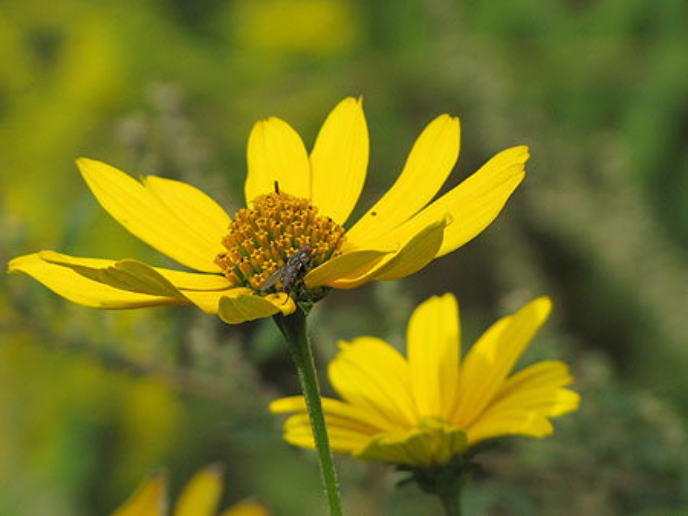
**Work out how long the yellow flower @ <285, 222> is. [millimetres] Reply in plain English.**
I make the yellow flower @ <285, 222> about 65 mm.

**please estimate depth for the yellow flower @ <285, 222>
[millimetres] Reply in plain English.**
The yellow flower @ <285, 222> sits about 193 mm away.

